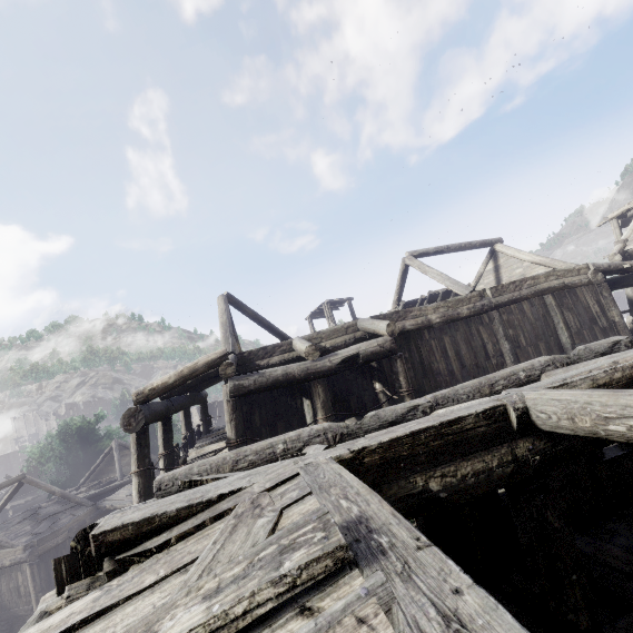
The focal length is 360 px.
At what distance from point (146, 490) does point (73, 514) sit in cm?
1905

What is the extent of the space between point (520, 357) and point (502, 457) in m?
10.3

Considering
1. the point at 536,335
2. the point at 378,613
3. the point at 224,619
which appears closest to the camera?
the point at 378,613

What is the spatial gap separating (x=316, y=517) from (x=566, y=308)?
14.6 m

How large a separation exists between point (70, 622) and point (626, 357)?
19.3 ft

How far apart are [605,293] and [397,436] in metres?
14.3

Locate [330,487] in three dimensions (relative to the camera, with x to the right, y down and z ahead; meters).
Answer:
(0.11, 1.29, 2.62)

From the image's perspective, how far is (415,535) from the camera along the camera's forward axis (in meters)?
1.70

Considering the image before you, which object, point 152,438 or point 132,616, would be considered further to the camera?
point 152,438

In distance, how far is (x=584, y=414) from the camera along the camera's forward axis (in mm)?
3117

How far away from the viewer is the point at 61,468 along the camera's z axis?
39.4 meters

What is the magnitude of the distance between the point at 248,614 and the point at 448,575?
85cm

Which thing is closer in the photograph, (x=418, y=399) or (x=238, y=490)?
(x=238, y=490)

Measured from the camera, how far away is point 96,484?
3148 cm

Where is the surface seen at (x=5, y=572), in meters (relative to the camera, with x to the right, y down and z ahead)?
(-16.01, 13.24, 17.96)

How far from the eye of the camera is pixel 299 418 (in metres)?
11.1

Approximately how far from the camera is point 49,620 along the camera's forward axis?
7.96ft

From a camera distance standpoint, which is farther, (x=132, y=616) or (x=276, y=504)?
(x=276, y=504)

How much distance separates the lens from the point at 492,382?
6142 millimetres

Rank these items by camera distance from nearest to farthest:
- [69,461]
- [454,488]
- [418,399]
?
1. [454,488]
2. [418,399]
3. [69,461]

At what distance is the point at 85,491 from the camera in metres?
29.7

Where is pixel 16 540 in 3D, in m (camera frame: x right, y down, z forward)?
(-15.85, 11.88, 18.49)

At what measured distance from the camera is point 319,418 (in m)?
8.93
